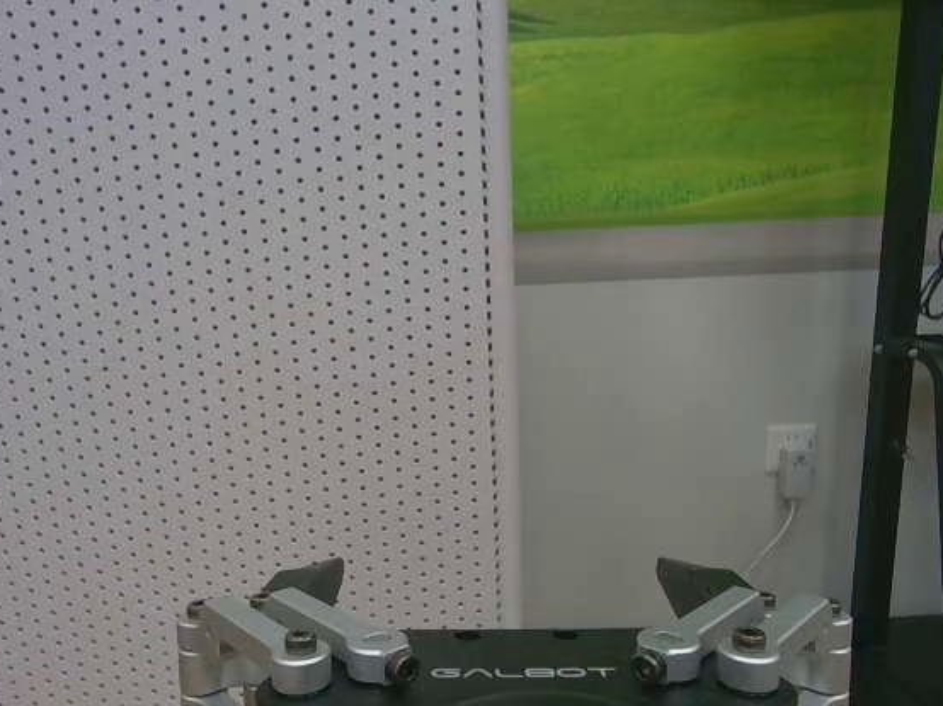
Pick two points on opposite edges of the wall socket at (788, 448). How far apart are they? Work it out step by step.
Actual size ≈ 8.5 cm
Endpoints: (766, 448), (816, 448)
Apparent size = 816 - 766 = 50 px
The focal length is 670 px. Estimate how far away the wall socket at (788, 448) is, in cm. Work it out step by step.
Depth = focal length * actual size / apparent size = 670 * 8.5 / 50 = 113.9 cm
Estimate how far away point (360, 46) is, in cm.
55.0
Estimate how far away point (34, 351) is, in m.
0.594
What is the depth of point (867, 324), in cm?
112.0
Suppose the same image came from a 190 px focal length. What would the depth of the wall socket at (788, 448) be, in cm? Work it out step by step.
Depth = focal length * actual size / apparent size = 190 * 8.5 / 50 = 32.3 cm
